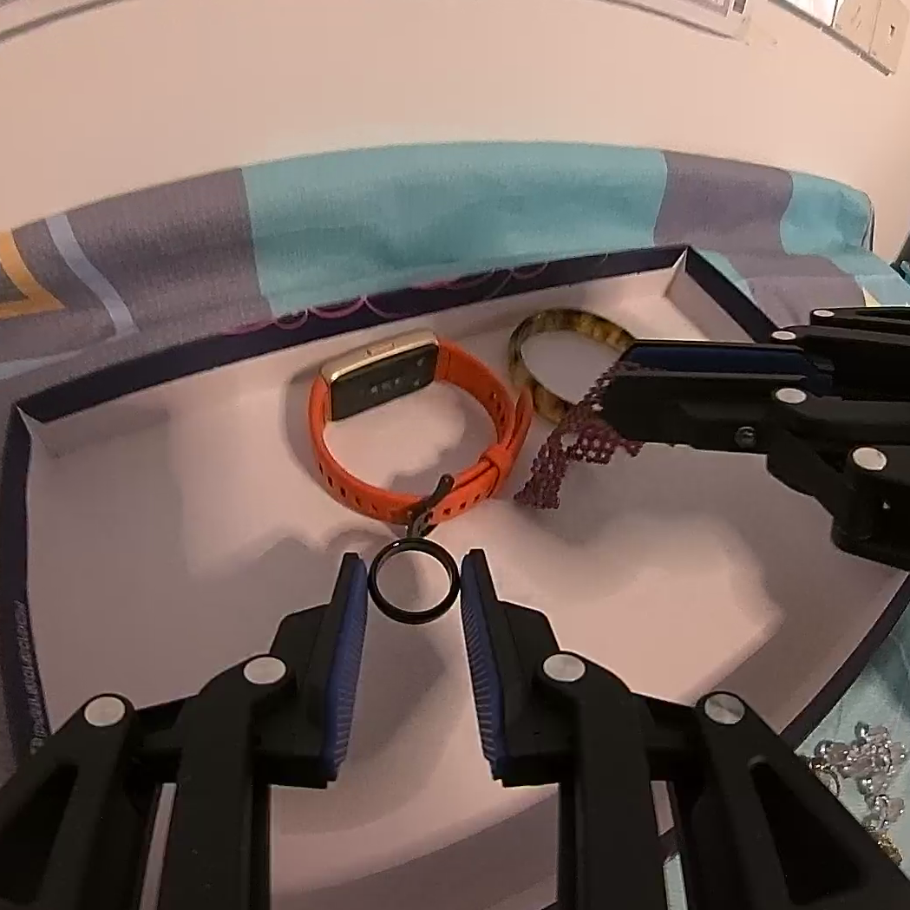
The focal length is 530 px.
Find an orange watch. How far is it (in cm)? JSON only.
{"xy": [393, 369], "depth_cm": 17.4}
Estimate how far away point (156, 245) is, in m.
0.210
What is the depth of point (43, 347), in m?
0.215
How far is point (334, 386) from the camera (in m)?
0.165
